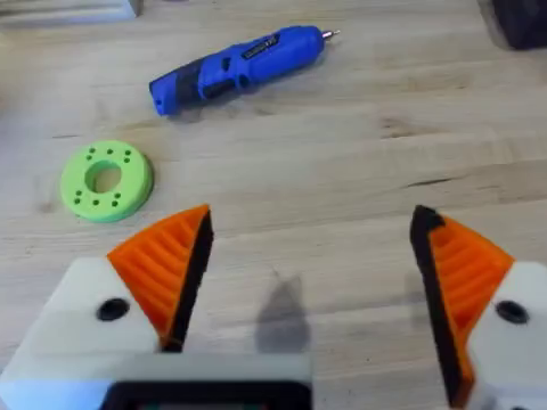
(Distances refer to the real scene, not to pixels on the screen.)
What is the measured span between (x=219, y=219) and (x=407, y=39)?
1.046 ft

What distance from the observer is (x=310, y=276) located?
410 millimetres

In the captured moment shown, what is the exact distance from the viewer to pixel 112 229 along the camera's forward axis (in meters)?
0.44

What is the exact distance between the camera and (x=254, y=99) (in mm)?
485

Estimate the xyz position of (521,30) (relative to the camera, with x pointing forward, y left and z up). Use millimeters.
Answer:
(457, -285, 202)

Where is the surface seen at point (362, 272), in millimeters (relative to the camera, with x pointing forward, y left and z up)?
(407, -88, -67)

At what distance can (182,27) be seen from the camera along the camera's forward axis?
52.8cm

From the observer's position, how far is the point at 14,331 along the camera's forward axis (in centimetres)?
41.0

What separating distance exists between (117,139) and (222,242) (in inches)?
6.76

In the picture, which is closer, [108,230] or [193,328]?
[193,328]

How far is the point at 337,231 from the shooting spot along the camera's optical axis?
1.389ft

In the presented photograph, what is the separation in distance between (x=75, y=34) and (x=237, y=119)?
24.1 cm

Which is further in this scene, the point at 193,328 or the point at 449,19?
the point at 449,19

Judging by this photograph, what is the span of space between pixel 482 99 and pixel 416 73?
82mm

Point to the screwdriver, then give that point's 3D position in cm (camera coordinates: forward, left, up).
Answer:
(236, 70), at (45.5, 4.0, 14.7)

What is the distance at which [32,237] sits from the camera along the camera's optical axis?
44.2 centimetres

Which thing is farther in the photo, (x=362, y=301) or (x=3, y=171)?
(x=3, y=171)

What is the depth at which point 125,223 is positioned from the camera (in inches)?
17.38
